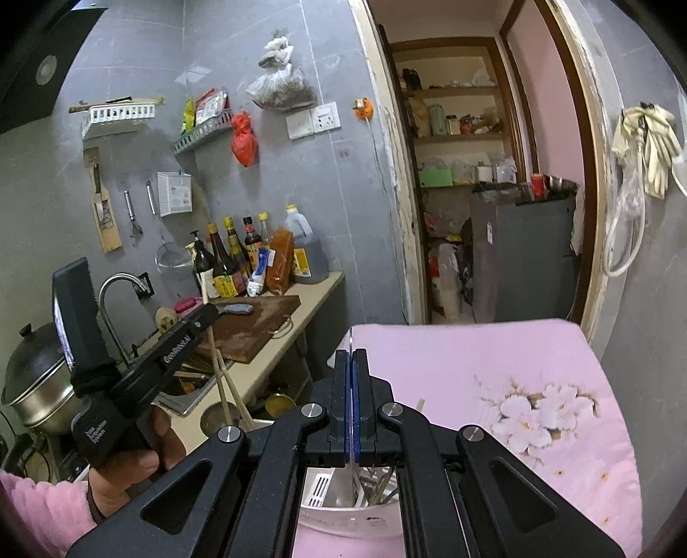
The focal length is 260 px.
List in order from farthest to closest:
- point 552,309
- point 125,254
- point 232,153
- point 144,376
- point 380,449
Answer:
1. point 552,309
2. point 232,153
3. point 125,254
4. point 144,376
5. point 380,449

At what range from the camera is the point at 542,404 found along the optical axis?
27.7cm

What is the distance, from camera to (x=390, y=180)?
2.350 feet

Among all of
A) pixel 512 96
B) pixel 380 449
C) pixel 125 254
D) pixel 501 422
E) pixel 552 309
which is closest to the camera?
pixel 380 449

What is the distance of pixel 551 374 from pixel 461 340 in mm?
185

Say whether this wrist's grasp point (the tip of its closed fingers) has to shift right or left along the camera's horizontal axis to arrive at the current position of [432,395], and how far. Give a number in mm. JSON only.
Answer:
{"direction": "right", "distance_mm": 129}

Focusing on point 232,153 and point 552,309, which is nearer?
point 232,153

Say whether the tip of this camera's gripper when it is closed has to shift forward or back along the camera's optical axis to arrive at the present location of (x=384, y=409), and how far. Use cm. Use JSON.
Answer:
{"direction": "back", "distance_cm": 5.1}

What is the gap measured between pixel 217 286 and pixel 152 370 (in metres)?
0.765

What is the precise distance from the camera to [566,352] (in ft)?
1.101

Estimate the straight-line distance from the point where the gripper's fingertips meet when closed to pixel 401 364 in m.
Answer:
0.328

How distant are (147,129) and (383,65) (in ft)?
2.726

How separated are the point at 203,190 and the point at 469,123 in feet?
5.958

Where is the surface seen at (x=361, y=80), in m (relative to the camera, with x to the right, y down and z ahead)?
(0.047, -0.609, 0.592)

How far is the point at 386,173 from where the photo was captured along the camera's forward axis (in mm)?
709

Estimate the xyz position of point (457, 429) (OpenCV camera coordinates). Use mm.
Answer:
(149, 185, 294)

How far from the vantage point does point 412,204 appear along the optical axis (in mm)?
746

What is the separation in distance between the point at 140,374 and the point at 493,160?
2226 millimetres

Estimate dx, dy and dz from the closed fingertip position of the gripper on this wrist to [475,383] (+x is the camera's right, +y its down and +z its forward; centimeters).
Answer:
(20.1, 11.0, 22.7)

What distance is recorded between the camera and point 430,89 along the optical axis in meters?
1.454

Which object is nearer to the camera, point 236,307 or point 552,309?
point 236,307

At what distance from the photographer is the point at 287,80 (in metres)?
0.563

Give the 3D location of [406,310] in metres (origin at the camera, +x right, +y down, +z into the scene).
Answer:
(0.210, 0.071, 0.891)

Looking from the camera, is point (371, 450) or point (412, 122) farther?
point (412, 122)

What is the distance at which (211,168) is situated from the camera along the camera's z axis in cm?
85.8

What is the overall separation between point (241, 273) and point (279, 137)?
18.57 inches

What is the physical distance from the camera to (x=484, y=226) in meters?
1.159
